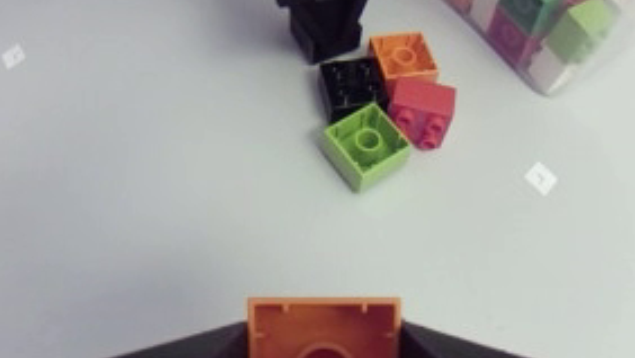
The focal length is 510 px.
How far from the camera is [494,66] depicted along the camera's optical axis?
305mm

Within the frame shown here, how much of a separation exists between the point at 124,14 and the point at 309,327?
295 millimetres

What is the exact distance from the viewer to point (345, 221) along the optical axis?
0.253 m

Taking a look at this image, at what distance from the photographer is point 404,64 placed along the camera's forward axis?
0.274m

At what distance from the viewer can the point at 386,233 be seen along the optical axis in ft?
0.823

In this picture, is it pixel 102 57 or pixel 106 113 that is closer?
pixel 106 113

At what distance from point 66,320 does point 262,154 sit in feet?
0.438

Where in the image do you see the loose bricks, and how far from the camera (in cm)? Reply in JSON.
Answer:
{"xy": [386, 100], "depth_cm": 26.6}

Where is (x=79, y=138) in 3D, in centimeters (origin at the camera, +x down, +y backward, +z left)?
(-2.4, -27.3, 13.7)

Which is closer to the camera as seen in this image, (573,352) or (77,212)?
(573,352)

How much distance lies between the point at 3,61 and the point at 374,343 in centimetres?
33.0

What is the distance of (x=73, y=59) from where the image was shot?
301 mm

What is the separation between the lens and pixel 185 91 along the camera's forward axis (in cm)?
28.9

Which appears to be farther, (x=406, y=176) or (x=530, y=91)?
(x=530, y=91)

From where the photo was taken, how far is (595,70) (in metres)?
0.310

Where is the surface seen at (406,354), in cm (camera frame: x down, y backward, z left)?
(3.3, -9.0, -1.6)

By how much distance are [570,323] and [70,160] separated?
282mm

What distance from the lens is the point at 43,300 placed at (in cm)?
22.8
